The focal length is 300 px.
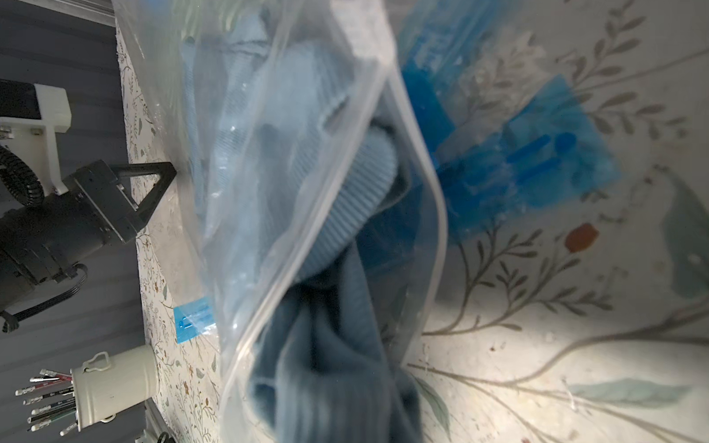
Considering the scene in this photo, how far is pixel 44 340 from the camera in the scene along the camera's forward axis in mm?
519

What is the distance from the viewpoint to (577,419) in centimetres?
10.6

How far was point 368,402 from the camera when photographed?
6.5 centimetres

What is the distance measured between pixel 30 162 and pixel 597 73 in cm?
35.6

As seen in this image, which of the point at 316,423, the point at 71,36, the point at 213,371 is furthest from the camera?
the point at 71,36

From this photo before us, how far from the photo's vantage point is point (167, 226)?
40.7cm

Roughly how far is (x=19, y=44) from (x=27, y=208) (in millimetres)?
489

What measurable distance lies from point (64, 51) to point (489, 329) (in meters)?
0.779

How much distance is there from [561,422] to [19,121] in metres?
0.371

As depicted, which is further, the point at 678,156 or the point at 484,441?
the point at 484,441

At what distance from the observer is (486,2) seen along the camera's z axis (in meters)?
0.112

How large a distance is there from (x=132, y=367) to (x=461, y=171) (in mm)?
627

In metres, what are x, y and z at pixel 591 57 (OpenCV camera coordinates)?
(0.072, -0.047, 0.095)

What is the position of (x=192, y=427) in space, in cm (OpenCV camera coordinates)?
(-23.2, 27.3, 41.2)

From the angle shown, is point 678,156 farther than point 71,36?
No

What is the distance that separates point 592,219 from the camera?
99mm

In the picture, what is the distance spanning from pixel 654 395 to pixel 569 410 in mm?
24

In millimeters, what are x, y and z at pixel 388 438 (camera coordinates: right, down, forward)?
(8, 48, 72)

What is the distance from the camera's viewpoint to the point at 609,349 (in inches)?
3.90

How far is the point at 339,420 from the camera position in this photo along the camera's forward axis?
0.202 ft

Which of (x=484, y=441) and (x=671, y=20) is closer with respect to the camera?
(x=671, y=20)

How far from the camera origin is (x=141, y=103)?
441mm

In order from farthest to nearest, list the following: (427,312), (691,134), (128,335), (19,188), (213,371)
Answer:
(128,335), (213,371), (19,188), (427,312), (691,134)
